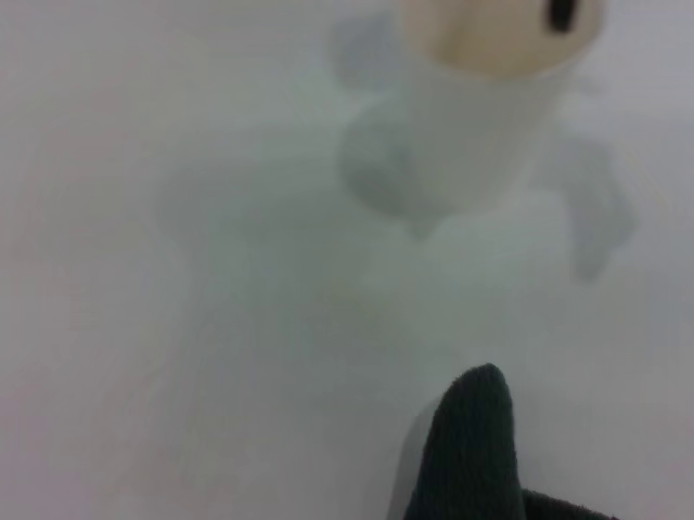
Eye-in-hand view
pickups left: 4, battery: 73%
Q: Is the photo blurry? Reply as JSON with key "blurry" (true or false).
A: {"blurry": true}
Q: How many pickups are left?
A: 4 pickups
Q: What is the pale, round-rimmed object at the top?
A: It looks like a cup, partly cut off by the photo's edge.
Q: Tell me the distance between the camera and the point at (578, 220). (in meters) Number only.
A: 0.277
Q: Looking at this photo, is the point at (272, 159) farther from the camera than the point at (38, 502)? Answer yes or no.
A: yes
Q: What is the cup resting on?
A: The cup is on a pale, smooth surface.
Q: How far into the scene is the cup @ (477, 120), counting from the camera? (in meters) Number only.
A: 0.227
